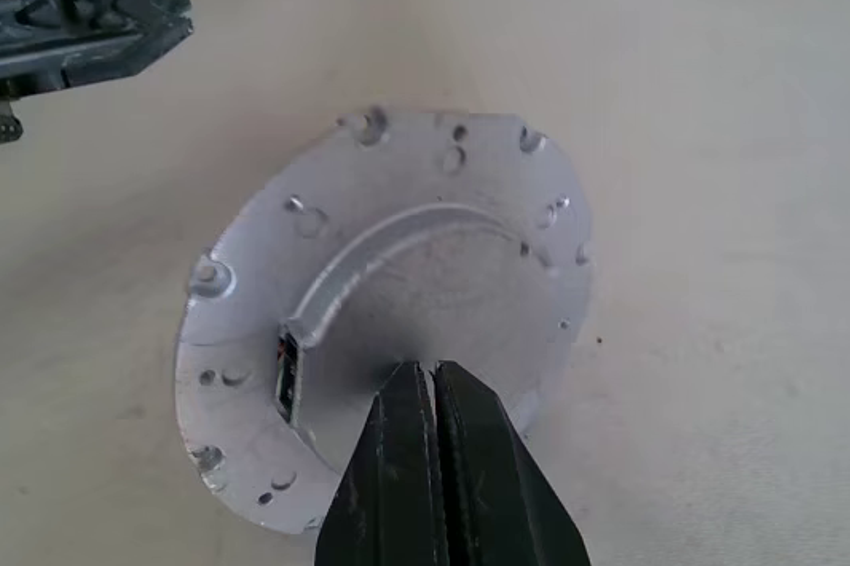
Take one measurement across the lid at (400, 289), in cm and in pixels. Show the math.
True span ≈ 8.2 cm
Opposite edges: (175, 392), (588, 204)
Span in the image = √((588 − 175)² + (392 − 204)²) = 454 px
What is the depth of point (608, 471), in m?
0.164
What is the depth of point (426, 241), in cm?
10.0
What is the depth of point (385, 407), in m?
0.081
